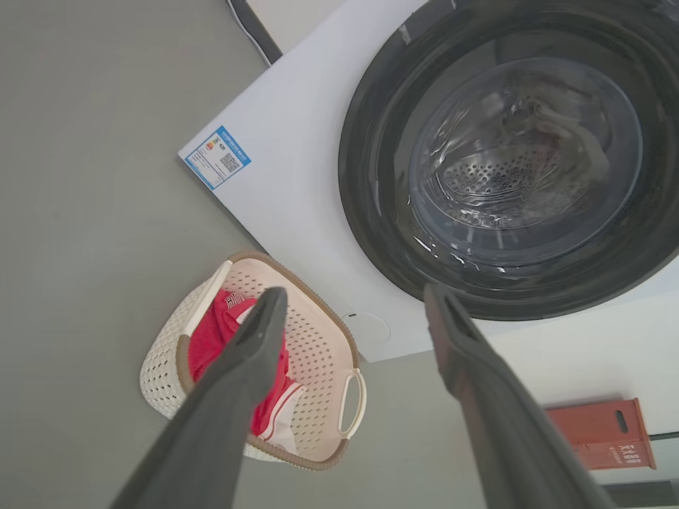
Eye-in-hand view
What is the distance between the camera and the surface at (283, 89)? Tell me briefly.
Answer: The surface at (283, 89) lies at roughly 475 mm from the camera.
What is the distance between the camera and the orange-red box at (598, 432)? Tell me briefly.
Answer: The orange-red box at (598, 432) lies at roughly 1393 mm from the camera.
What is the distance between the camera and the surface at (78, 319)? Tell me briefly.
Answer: The surface at (78, 319) lies at roughly 424 mm from the camera.
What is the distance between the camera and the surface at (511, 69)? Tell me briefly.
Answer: The surface at (511, 69) lies at roughly 396 mm from the camera.
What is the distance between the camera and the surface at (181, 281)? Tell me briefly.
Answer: The surface at (181, 281) lies at roughly 539 mm from the camera.
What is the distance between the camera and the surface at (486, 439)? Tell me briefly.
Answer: The surface at (486, 439) lies at roughly 66 mm from the camera.
